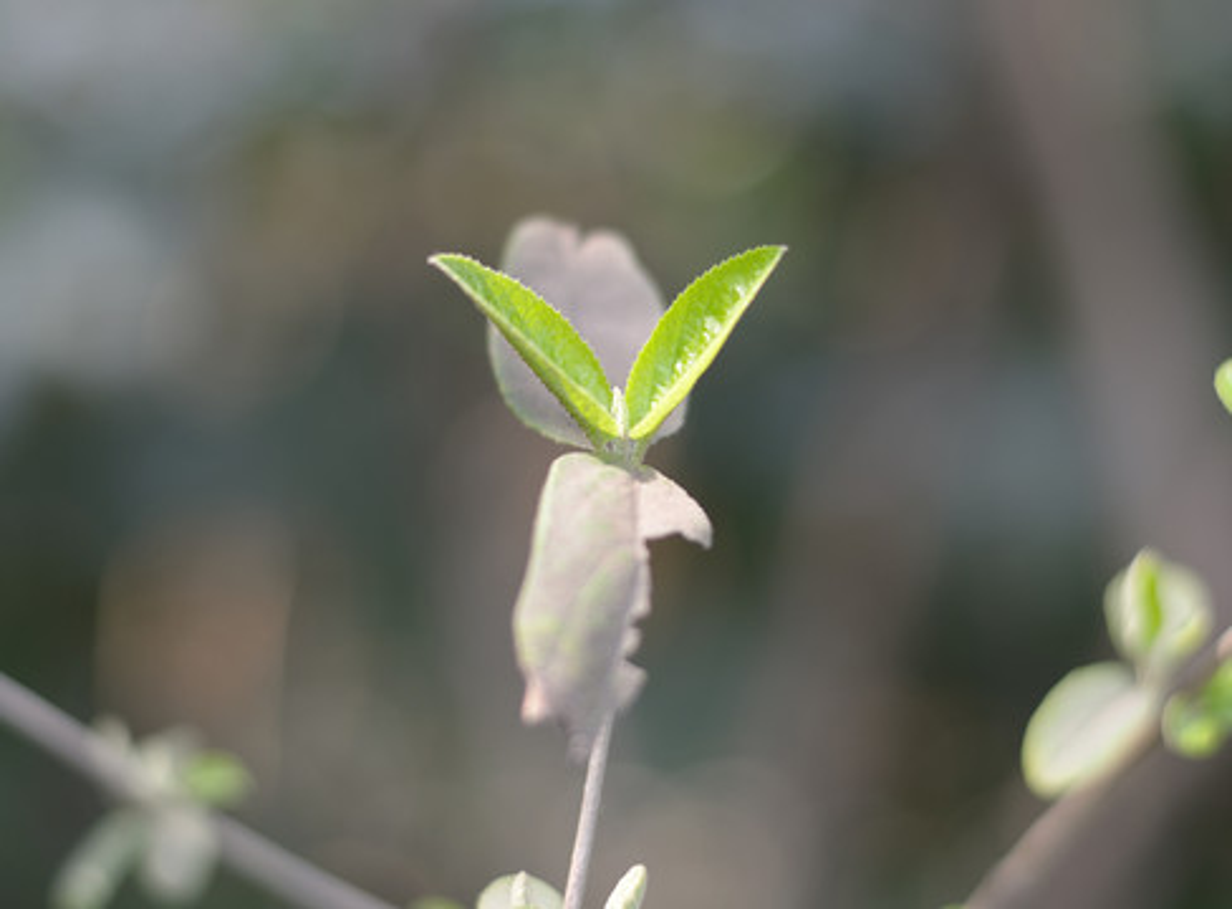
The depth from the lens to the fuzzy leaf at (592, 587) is 21.0 centimeters.
